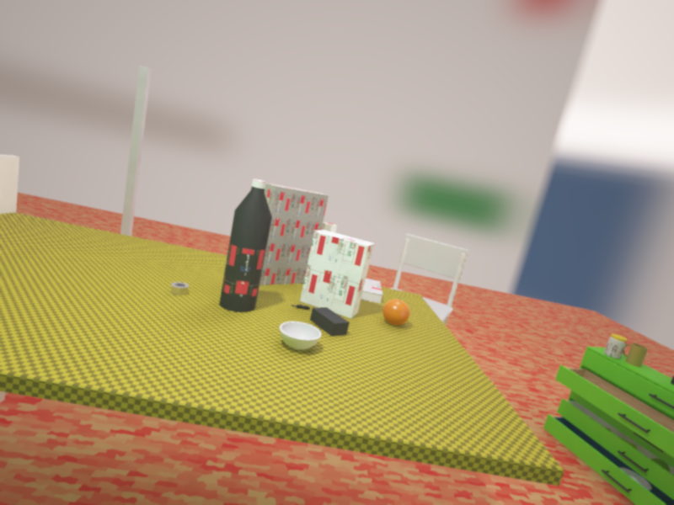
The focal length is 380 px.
[INFO] range to the point at (291, 265): 120.1 centimeters
[INFO] the block @ (329, 321) camera distance: 89.1 centimeters
[INFO] nearer the camera, the point at (374, 284) or the bowl @ (299, 332): the bowl @ (299, 332)
[INFO] estimated depth of the point at (188, 311): 84.6 centimeters
[INFO] distance the block @ (329, 321) to the nut @ (179, 289): 37.1 centimeters
[INFO] true distance the point at (312, 219) to the bowl @ (299, 332): 46.9 centimeters
[INFO] the box @ (291, 232) to the point at (374, 284) straight line: 36.2 centimeters
